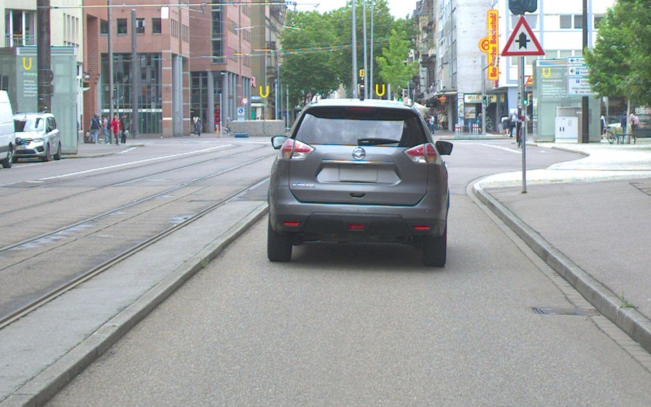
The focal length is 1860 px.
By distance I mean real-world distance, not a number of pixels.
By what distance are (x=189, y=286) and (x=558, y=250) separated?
6.59 m

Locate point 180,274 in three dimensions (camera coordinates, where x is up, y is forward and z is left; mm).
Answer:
(-577, 15263, 1185)

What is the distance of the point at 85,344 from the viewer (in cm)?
1082

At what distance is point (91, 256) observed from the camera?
57.4ft

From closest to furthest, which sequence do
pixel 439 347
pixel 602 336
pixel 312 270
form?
pixel 439 347 → pixel 602 336 → pixel 312 270

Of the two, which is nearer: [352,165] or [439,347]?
[439,347]

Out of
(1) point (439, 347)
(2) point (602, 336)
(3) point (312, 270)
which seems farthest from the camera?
(3) point (312, 270)

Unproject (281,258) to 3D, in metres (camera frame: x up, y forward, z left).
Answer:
(-0.52, 18.07, 0.42)

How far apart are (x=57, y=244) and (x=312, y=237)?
2.58 m

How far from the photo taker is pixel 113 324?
1182cm

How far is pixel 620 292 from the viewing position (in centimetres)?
1490

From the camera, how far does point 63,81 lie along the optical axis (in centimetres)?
7172

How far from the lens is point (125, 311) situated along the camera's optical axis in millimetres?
12425

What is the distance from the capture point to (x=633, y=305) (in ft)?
46.7

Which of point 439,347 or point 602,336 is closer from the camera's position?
point 439,347

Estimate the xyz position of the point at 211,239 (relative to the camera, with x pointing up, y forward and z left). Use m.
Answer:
(-0.36, 19.31, 1.17)

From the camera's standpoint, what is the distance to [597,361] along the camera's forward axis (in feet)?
37.0

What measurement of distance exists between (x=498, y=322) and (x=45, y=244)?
22.9ft

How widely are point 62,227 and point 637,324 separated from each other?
9404mm

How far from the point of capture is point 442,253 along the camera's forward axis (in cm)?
1832

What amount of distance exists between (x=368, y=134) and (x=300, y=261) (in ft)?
4.44

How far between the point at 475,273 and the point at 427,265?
36.0 inches

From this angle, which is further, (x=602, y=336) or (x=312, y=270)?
(x=312, y=270)
